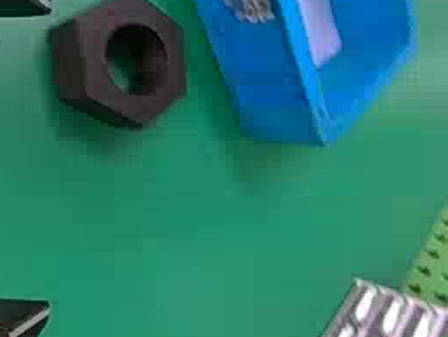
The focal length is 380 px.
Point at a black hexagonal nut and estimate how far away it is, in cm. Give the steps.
Location: (151, 46)
Edges: (62, 96), (181, 33)
Span in pixels = sqrt((181 - 62)**2 + (96 - 33)**2) = 135 px
True span ~ 9.8 cm
Distance = focal length * true span / span in pixels = 380 * 9.8 / 135 = 27.6 cm
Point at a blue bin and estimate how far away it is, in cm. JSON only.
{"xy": [303, 98], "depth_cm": 33.2}
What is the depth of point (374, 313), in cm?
55.5
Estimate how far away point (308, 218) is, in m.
0.512
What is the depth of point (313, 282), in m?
0.536
